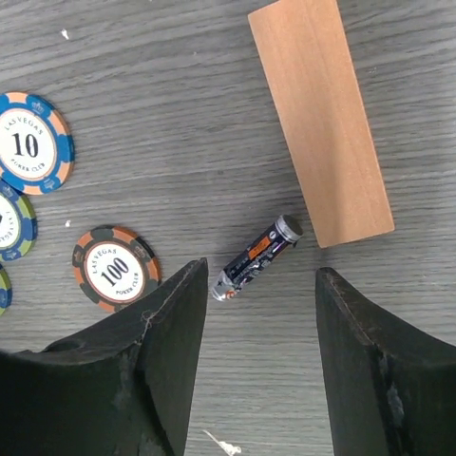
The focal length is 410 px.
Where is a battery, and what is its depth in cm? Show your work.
Location: (256, 256)
Opposite edges: (213, 298), (298, 221)
Span in pixels = sqrt((298 - 213)^2 + (298 - 221)^2) = 115 px
Actual span: about 4.4 cm
Depth = focal length * actual span / span in pixels = 410 * 4.4 / 115 = 15.7 cm
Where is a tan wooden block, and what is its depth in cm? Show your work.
Location: (320, 119)
Opposite edges: (282, 129), (364, 108)
Span in pixels = sqrt((364 - 282)^2 + (129 - 108)^2) = 85 px
Actual span: about 2.5 cm
Depth = focal length * actual span / span in pixels = 410 * 2.5 / 85 = 12.1 cm
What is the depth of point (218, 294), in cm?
15.7
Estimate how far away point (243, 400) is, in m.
0.183
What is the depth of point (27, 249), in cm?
17.8
